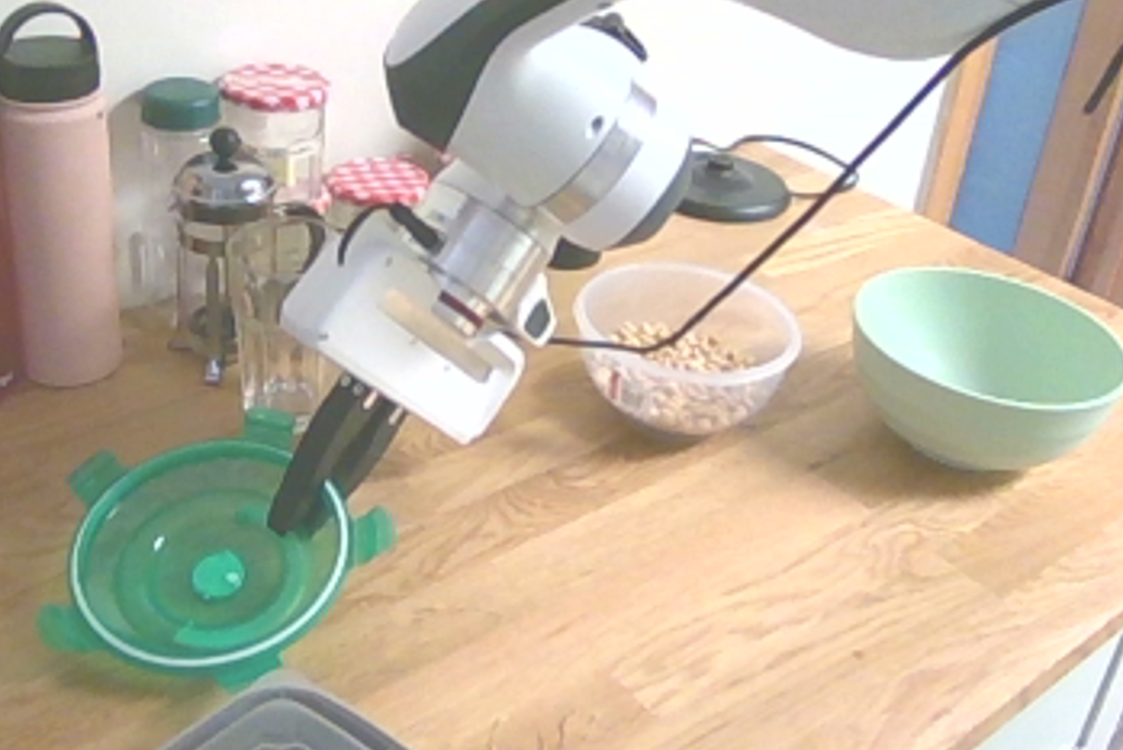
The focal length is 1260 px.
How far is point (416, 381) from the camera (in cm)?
76.1
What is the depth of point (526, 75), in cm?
64.1
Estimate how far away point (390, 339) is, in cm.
72.9
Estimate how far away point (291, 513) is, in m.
0.75
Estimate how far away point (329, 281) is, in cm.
69.3
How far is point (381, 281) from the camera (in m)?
0.70
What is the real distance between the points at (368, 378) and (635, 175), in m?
0.20
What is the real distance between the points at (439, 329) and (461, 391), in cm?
5.6
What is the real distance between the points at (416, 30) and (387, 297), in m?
0.16
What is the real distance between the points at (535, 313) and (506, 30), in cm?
23.7
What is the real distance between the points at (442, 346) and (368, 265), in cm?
10.2
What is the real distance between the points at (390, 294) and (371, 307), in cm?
1.7
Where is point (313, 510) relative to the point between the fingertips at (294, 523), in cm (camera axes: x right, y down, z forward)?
1.3, -1.0, -0.9
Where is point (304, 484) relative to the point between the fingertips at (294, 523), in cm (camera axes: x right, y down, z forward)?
0.7, -2.5, -1.0
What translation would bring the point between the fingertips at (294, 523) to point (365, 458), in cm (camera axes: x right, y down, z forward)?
4.2, -3.7, 0.8
